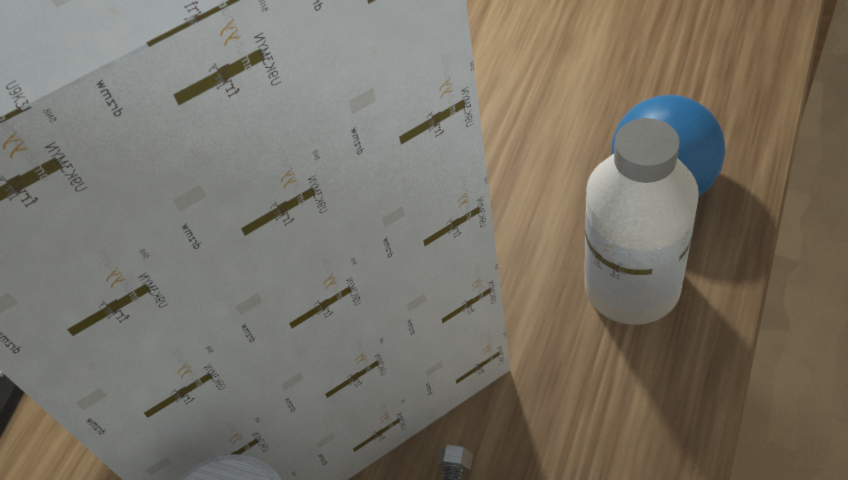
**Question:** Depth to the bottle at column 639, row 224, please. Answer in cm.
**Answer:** 44

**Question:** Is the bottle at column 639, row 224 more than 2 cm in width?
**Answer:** yes

